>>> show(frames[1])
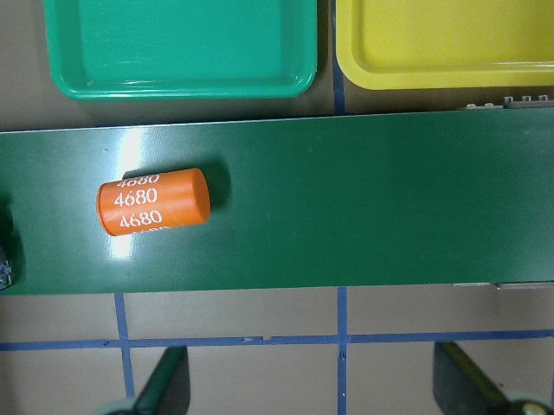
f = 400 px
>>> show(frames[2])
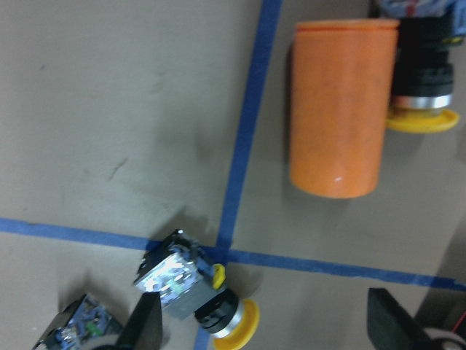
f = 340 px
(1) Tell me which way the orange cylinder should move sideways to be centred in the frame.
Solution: left
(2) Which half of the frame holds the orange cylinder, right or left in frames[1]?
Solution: left
